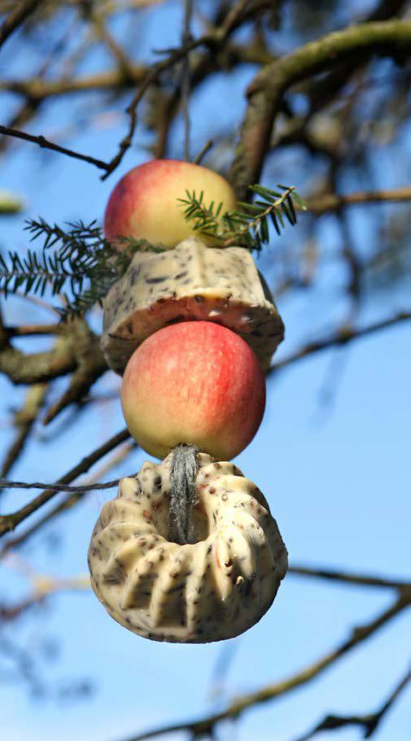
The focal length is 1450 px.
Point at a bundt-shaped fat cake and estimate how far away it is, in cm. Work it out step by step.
Pixel: (188, 570)
Edges: (89, 564), (284, 549)
Size in pixels = √((284 − 89)² + (564 − 549)²) = 196 px
True size ≈ 9.2 cm
Distance = focal length × true size / size in pixels = 1450 × 9.2 / 196 = 68.1 cm
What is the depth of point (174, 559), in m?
0.662
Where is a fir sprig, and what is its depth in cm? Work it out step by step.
Pixel: (245, 216)
Edges: (188, 220), (303, 208)
Size in pixels = √((303 − 188)² + (220 − 208)²) = 116 px
True size ≈ 6.2 cm
Distance = focal length × true size / size in pixels = 1450 × 6.2 / 116 = 77.5 cm
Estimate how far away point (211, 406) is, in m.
0.718
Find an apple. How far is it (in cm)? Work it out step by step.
Pixel: (193, 390)
Edges: (121, 388), (264, 393)
Size in pixels = √((264 − 121)² + (393 − 388)²) = 143 px
True size ≈ 7.2 cm
Distance = focal length × true size / size in pixels = 1450 × 7.2 / 143 = 73.0 cm
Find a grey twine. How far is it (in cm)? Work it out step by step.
Pixel: (182, 493)
Edges: (181, 544), (185, 445)
Size in pixels = √((185 − 181)² + (544 − 445)²) = 99 px
True size ≈ 4.8 cm
Distance = focal length × true size / size in pixels = 1450 × 4.8 / 99 = 70.3 cm
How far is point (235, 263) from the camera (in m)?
0.775
